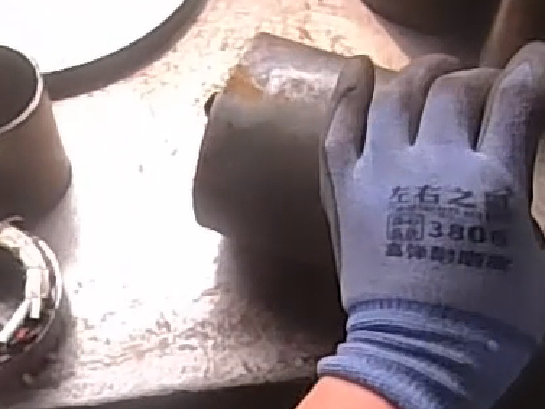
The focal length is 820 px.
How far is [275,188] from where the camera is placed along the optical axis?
1.351 ft

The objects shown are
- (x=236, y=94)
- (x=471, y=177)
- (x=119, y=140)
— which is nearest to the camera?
(x=471, y=177)

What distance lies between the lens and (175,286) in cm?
47.2

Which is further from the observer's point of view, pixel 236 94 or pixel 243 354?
pixel 243 354

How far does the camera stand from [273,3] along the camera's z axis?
59.3 centimetres

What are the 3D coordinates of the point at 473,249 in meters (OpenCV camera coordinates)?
(0.080, 0.018, 0.328)

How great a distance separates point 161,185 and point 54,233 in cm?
7.1

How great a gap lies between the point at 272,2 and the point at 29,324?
29.9cm

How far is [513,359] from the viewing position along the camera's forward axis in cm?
34.3

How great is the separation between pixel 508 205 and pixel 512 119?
0.116ft

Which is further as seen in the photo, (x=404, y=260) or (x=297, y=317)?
(x=297, y=317)

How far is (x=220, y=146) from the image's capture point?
1.320 ft

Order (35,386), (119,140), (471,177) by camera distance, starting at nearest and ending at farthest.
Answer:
(471,177) → (35,386) → (119,140)

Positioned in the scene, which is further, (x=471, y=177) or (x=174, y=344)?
(x=174, y=344)

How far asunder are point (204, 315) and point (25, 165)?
13.2 centimetres

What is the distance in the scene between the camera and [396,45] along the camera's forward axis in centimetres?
57.6

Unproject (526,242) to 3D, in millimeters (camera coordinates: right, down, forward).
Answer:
(103, 15, 332)

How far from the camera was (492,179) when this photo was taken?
0.326 meters

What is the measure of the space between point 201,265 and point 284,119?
0.129m

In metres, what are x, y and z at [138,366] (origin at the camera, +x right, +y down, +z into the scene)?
(-0.073, 0.087, 0.443)

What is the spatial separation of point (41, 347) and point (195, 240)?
113 millimetres

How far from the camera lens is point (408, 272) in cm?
34.0

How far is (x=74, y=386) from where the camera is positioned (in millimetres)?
437
